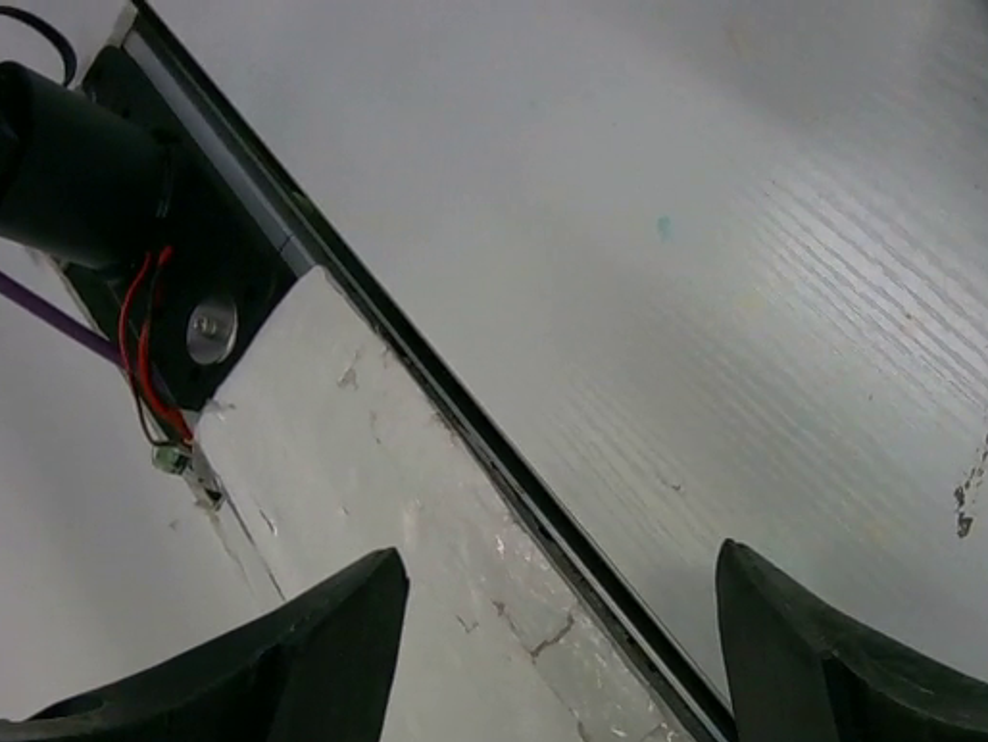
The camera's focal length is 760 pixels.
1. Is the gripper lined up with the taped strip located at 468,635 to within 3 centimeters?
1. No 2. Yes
1
